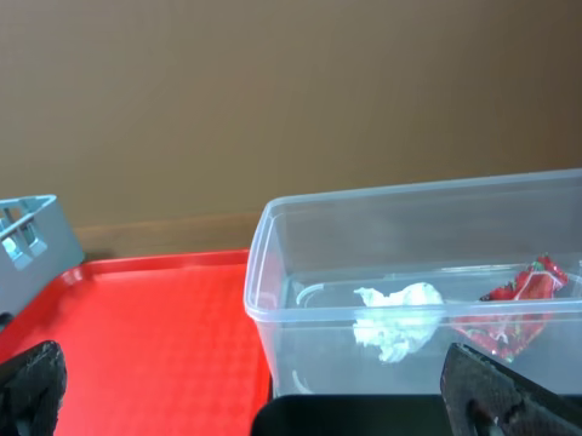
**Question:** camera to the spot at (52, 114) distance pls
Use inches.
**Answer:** Roughly 23.1 inches.

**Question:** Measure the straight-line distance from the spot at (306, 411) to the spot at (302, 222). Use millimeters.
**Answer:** Around 191 millimeters.

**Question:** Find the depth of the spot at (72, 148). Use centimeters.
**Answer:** 61.0 centimeters or so.

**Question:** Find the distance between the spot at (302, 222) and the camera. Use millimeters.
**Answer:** About 406 millimeters.

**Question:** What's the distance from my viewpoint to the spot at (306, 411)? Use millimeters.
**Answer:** The spot at (306, 411) sits about 260 millimeters away.

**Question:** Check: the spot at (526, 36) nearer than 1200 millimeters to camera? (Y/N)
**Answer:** Y

